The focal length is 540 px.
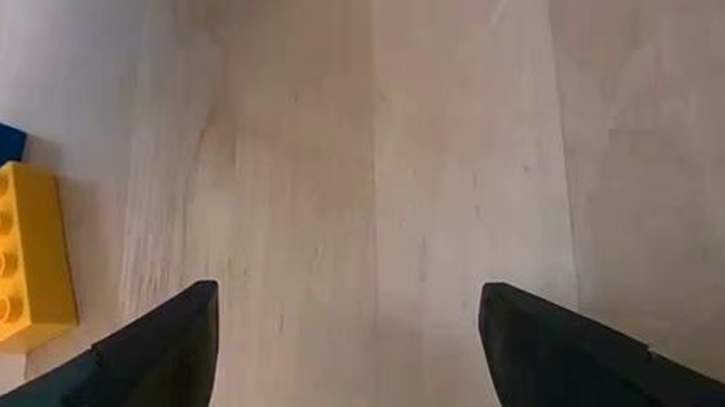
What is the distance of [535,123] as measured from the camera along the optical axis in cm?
13.3

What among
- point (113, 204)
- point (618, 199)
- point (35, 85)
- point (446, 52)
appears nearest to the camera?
point (618, 199)

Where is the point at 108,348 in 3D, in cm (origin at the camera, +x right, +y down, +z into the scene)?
(-3.6, 2.1, 7.2)

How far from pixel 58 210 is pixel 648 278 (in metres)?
0.19

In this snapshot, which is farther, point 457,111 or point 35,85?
point 35,85

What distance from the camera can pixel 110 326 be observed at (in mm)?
173

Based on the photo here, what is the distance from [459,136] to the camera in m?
0.14

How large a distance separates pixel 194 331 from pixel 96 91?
0.15 m

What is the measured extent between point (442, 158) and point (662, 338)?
6.2 cm

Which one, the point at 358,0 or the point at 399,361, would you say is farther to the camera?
the point at 358,0

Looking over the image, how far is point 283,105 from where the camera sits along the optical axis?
16.4cm

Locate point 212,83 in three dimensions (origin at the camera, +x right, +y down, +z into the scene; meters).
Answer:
(-0.051, -0.040, 0.177)

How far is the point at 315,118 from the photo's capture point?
158mm

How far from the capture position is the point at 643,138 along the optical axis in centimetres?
12.4

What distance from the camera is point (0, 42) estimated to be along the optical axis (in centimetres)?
23.6

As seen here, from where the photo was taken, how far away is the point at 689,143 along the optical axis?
0.12 meters

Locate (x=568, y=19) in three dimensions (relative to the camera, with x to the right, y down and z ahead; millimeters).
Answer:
(49, -44, 136)

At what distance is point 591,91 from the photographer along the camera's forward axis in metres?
0.13

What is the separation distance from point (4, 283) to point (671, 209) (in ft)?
0.64

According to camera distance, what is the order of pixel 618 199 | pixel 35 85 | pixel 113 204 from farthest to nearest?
1. pixel 35 85
2. pixel 113 204
3. pixel 618 199

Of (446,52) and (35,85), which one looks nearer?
(446,52)

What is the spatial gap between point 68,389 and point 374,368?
0.09 metres
